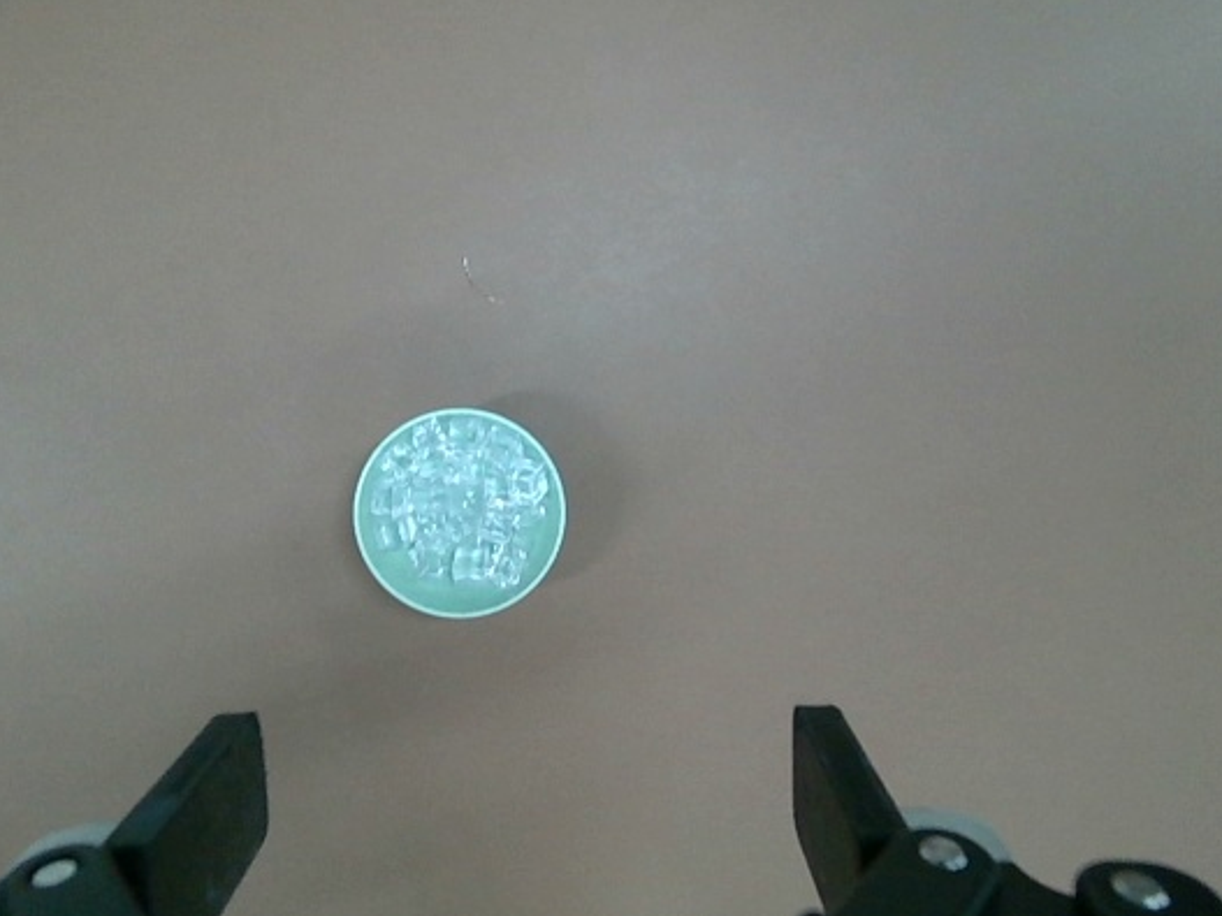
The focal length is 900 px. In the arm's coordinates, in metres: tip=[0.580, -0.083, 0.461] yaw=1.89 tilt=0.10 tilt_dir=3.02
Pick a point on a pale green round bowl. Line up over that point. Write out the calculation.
Pale green round bowl: at (437, 597)
Spot straight below the gripper: (539, 474)
Offset right in the picture ≈ -0.068 m
Offset up in the picture ≈ -0.080 m
Picture right, in the arm's axes = (cos(yaw), sin(yaw)) = (cos(1.89), sin(1.89)) = (-0.314, 0.949)
Picture up, in the arm's axes = (-sin(yaw), cos(yaw)) = (-0.949, -0.314)
Move = offset right * picture right + offset up * picture up = -0.068 * (-0.314, 0.949) + (-0.080) * (-0.949, -0.314) = (0.097, -0.039) m
Target = tip + move = (0.580, -0.083) + (0.097, -0.039) = (0.677, -0.122) m
Distance to move = sqrt(0.097^2 + (-0.039)^2) = 0.105 m
Lined up to begin with (within 0.02 m)? 0.105 >= 0.02, so no
